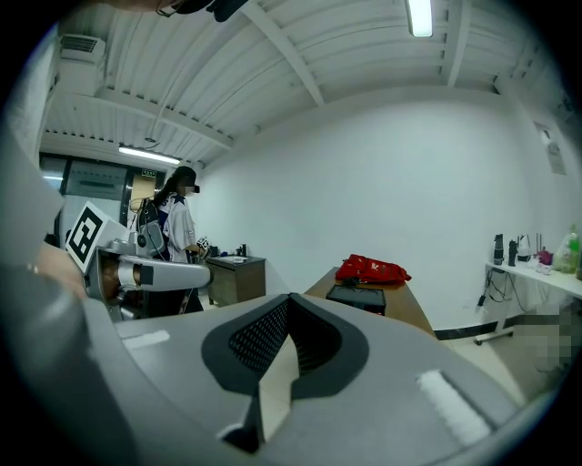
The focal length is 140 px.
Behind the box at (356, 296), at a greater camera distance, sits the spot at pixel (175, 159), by 153 centimetres.
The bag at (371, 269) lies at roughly 88 centimetres from the camera.
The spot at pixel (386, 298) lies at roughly 59 centimetres from the camera.
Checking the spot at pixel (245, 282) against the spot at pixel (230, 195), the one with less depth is the spot at pixel (245, 282).
